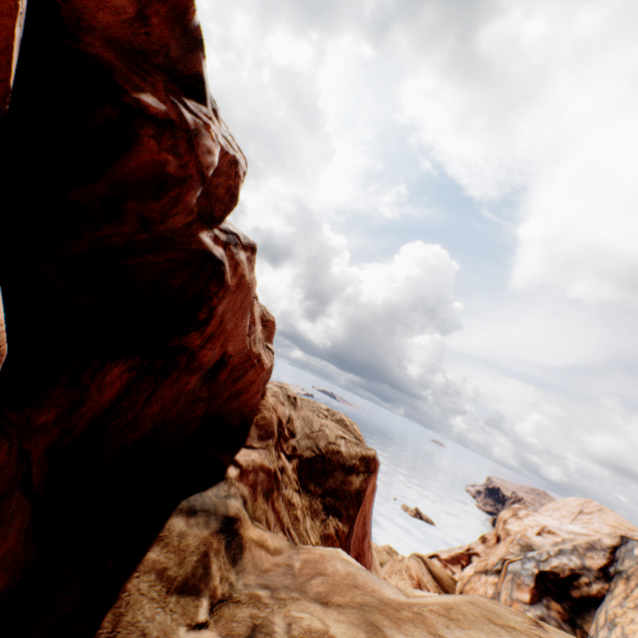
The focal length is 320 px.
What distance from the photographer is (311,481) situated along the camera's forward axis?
519 inches

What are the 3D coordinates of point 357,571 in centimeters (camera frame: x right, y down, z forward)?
(83, 545, 688)

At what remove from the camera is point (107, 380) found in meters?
5.68

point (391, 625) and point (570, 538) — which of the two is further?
point (570, 538)

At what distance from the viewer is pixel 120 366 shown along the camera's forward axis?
5918 millimetres

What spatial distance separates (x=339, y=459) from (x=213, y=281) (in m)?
10.7

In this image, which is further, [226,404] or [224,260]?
[226,404]

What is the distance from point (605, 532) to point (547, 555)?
1430 inches

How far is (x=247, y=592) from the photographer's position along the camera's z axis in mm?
5977

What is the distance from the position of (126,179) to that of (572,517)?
3152 inches

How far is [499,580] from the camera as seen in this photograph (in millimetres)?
23625

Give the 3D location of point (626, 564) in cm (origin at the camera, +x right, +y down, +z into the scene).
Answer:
(1800, 1438, 1867)

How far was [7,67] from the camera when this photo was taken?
3000mm

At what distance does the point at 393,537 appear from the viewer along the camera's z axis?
7444cm

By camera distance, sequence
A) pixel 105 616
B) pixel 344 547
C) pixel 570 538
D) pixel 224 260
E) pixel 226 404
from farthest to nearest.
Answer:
pixel 570 538 → pixel 344 547 → pixel 226 404 → pixel 224 260 → pixel 105 616

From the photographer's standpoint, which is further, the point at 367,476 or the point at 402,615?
the point at 367,476

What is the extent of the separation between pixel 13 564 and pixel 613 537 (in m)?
30.3

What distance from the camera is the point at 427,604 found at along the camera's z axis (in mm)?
5715

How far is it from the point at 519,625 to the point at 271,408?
9.36 m

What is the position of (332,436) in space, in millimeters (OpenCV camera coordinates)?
(667, 5806, 15812)

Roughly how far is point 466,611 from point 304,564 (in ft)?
10.6

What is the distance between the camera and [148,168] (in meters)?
5.41

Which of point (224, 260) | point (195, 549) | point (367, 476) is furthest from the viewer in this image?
point (367, 476)
